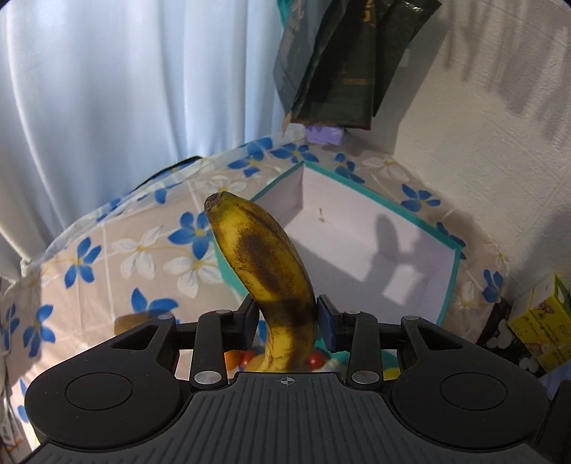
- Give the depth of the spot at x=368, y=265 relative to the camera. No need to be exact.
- 44 centimeters
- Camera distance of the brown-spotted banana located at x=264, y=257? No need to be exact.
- 11 centimeters
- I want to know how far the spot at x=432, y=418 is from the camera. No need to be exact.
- 4 centimeters
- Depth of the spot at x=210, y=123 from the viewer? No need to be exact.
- 57 centimeters
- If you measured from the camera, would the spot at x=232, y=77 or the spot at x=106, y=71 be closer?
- the spot at x=106, y=71
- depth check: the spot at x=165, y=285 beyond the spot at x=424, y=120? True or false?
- false
